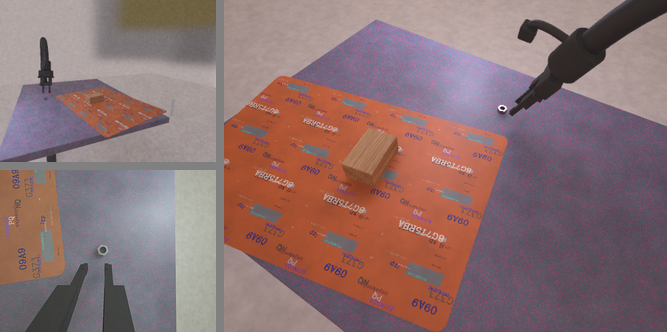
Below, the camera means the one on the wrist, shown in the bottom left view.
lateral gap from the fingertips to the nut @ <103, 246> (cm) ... 1.1 right
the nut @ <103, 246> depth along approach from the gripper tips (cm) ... 3.9
